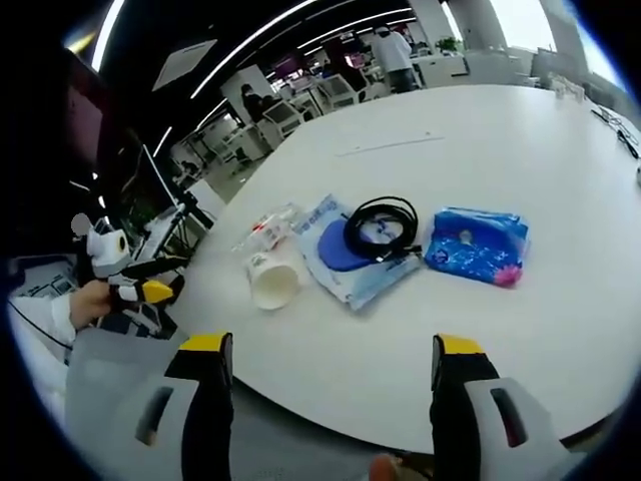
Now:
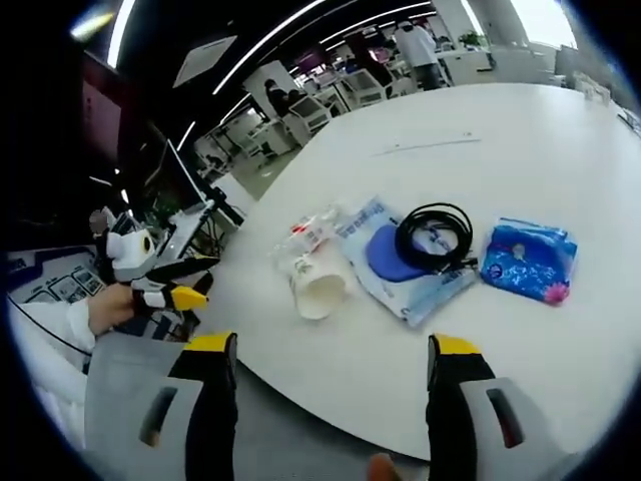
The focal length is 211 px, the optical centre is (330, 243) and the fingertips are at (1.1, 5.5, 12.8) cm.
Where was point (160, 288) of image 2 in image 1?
[133, 282]
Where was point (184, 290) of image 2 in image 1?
[154, 283]
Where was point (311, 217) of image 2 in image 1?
[270, 216]
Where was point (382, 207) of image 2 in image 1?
[335, 205]
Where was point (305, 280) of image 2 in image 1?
[259, 272]
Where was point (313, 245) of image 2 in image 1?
[272, 242]
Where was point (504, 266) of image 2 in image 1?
[450, 251]
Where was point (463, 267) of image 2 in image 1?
[407, 254]
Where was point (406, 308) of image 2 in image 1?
[350, 294]
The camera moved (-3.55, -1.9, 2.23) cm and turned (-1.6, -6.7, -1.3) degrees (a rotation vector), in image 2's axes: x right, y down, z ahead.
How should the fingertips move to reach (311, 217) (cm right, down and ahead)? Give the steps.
Same point in image 1: (270, 216)
Lens distortion: too large to triangulate
Depth: about 37.2 cm
Right of the camera: about -3.2 cm
Down from the camera: about -4.5 cm
Offset = (right, down, depth) - fingertips = (-3.2, -4.5, 37.2) - (1.1, 5.5, 12.8) = (-4.3, -10.0, 24.4) cm
If I closed now, would that point be between the fingertips? no
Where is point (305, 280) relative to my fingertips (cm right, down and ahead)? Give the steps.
Same point in image 1: (259, 272)
Lens distortion: too large to triangulate
Depth: about 26.5 cm
Right of the camera: about -3.1 cm
Down from the camera: about 4.8 cm
Offset = (right, down, depth) - fingertips = (-3.1, 4.8, 26.5) - (1.1, 5.5, 12.8) = (-4.2, -0.7, 13.7) cm
If I closed now, would that point be between the fingertips? no
